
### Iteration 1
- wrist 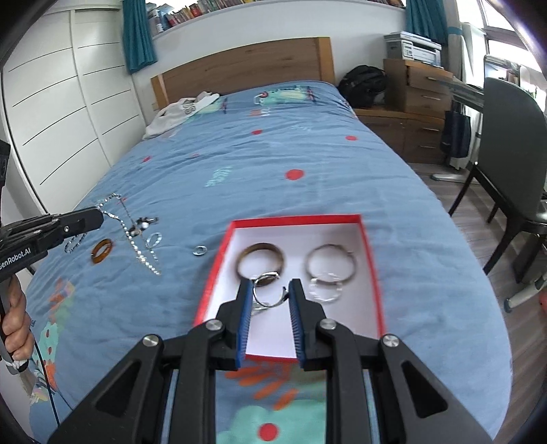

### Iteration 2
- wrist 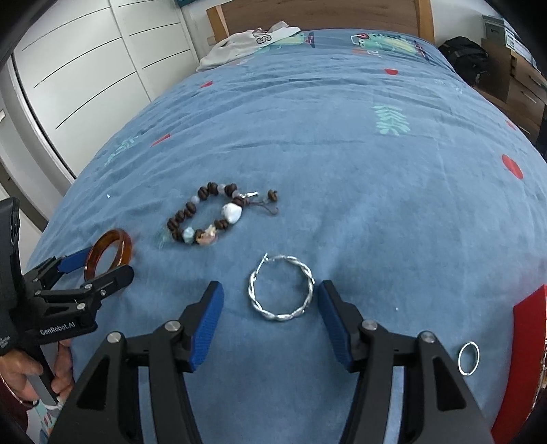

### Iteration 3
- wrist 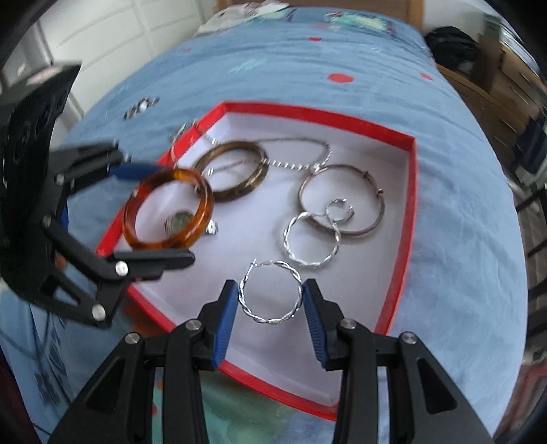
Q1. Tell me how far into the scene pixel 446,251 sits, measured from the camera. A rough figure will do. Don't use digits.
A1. Twelve centimetres.

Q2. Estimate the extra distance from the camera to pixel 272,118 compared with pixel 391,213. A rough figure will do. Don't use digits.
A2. Five centimetres.

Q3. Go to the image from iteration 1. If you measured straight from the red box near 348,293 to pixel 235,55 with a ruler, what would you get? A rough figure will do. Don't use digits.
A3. One hundred seventy-nine centimetres.

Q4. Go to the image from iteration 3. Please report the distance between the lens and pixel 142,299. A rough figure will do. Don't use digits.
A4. Twelve centimetres.

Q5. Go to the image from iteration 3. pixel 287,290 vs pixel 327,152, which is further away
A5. Pixel 327,152.

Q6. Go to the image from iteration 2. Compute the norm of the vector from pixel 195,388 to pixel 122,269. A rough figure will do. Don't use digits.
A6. Ten centimetres.

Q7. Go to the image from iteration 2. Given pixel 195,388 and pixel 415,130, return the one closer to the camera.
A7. Pixel 195,388.

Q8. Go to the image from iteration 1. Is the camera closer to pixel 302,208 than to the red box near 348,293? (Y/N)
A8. N.

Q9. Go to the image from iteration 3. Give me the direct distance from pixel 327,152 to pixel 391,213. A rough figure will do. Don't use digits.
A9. Eight centimetres.

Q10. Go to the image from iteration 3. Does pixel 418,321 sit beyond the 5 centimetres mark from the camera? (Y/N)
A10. Y.

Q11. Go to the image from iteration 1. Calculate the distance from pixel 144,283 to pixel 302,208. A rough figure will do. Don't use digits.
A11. Thirty-one centimetres.

